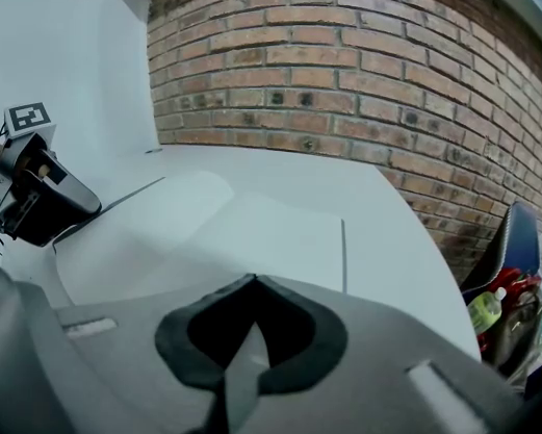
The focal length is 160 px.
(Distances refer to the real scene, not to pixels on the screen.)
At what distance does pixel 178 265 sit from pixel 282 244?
0.329 ft

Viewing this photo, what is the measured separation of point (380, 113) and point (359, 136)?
0.084m

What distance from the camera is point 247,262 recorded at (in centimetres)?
13.7

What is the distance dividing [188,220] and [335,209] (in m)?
0.192

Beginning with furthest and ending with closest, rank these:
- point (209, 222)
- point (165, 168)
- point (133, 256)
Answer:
1. point (165, 168)
2. point (209, 222)
3. point (133, 256)

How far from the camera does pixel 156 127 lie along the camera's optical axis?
1.599ft

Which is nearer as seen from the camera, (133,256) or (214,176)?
(133,256)

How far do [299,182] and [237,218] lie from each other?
14.2 centimetres

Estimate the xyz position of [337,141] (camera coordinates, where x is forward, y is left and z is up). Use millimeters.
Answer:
(394, -188, 204)

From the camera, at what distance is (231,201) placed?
214 mm

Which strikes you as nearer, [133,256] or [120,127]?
[133,256]

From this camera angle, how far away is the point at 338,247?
0.160 meters

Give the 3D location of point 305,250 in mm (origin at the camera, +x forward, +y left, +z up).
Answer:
(154, -34, -33)

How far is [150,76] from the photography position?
362mm

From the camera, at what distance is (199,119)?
43.9cm

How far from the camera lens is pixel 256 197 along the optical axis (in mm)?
226

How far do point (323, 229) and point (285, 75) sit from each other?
0.406 metres

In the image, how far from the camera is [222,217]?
0.185 meters

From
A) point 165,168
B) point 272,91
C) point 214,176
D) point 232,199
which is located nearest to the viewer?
point 232,199

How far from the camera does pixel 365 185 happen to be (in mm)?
285

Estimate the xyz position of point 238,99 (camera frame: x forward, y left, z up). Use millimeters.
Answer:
(381, 88, 343)

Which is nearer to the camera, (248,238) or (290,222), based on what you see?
(248,238)

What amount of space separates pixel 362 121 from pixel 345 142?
0.072 m
